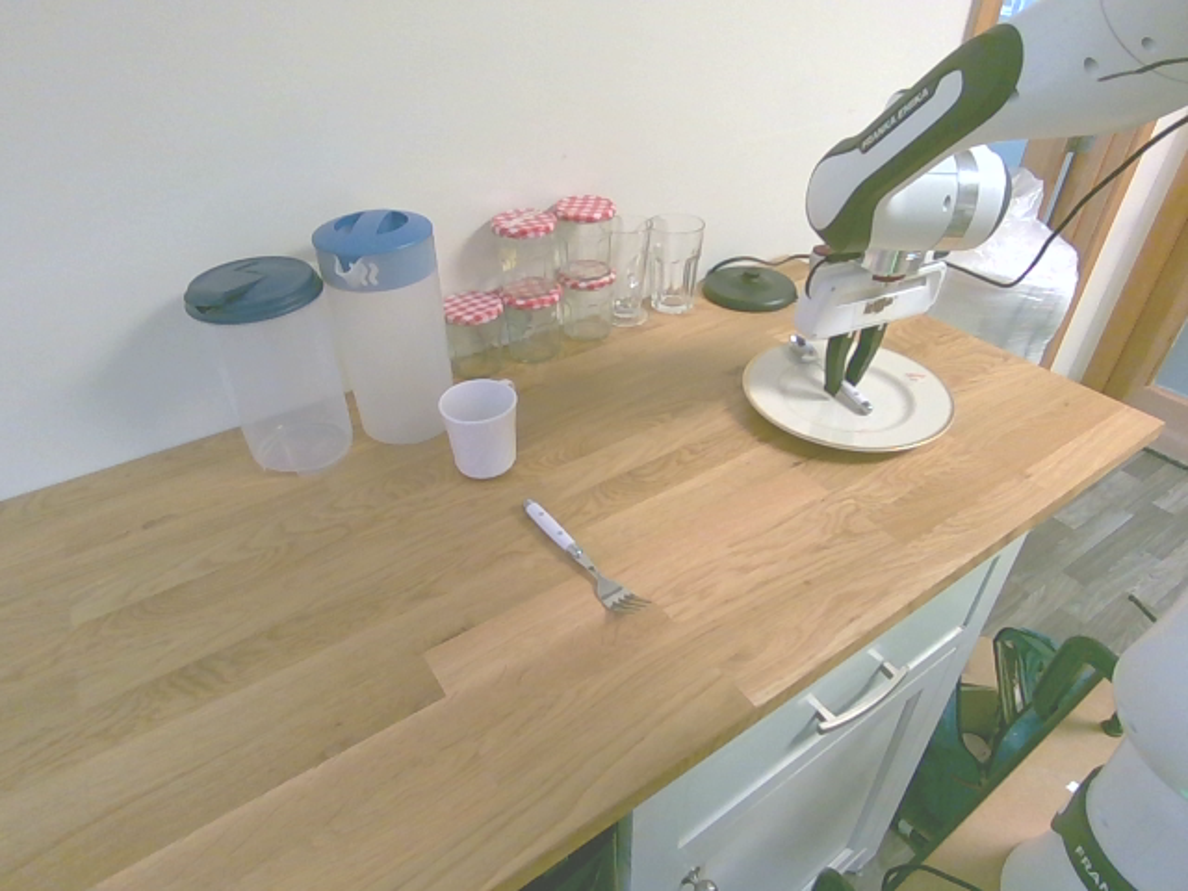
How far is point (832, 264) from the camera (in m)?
0.78
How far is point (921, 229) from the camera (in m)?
0.65
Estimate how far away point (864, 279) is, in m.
0.79
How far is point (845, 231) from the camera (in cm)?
64.6
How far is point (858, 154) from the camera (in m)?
0.61
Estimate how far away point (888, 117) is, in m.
0.57
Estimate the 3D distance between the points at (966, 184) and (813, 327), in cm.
20.8
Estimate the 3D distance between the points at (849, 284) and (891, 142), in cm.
22.8
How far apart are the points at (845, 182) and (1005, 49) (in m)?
0.17
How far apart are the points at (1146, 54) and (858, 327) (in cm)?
42.5
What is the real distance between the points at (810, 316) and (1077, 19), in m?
0.38
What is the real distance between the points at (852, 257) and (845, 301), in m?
0.05
